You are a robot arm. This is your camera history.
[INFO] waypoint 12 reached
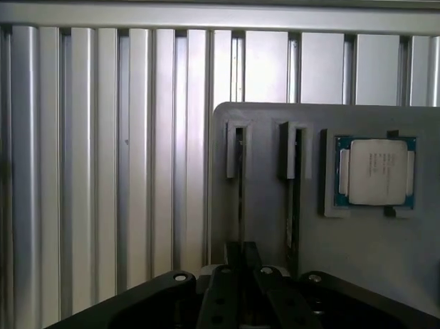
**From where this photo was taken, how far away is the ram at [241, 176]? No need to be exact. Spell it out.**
Eighteen centimetres

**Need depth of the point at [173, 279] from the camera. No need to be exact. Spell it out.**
Ten centimetres

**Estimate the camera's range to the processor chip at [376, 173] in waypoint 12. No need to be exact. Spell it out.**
Eighteen centimetres

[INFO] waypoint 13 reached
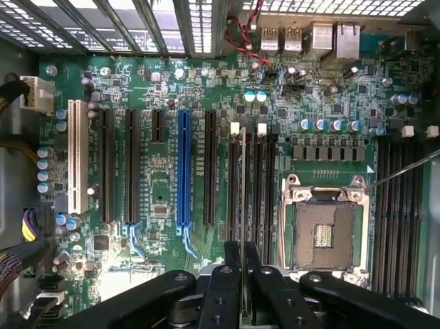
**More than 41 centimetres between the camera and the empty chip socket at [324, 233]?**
No

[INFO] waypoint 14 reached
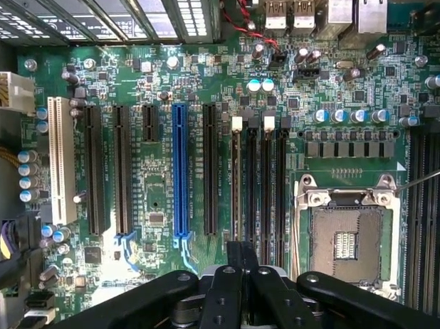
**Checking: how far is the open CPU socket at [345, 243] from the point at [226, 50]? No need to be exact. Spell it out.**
Sixteen centimetres

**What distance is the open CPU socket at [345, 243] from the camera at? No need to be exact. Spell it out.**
Twenty centimetres

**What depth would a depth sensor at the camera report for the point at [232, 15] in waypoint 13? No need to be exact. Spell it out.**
Nineteen centimetres

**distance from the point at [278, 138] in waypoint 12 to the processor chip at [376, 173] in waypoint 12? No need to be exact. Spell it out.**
Seven centimetres

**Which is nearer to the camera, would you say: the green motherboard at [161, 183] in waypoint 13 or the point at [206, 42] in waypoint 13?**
The point at [206, 42] in waypoint 13

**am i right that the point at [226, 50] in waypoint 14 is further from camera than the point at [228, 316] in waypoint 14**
Yes

